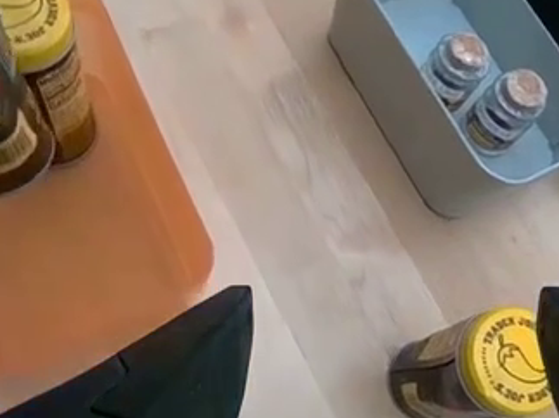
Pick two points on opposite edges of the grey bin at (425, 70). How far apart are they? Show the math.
True size ≈ 14.4 cm
Edge pixels: (366, 106), (530, 8)
Size in pixels = √((530 - 366)² + (106 - 8)²) = 191 px
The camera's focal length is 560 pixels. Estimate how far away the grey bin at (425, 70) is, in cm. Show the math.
Depth = focal length × true size / size in pixels = 560 × 14.4 / 191 = 42.2 cm
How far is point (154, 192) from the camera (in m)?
0.341
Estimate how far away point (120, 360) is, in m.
0.073
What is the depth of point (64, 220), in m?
0.320
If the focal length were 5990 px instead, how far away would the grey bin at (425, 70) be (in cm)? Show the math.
Depth = focal length × true size / size in pixels = 5990 × 14.4 / 191 = 451.6 cm
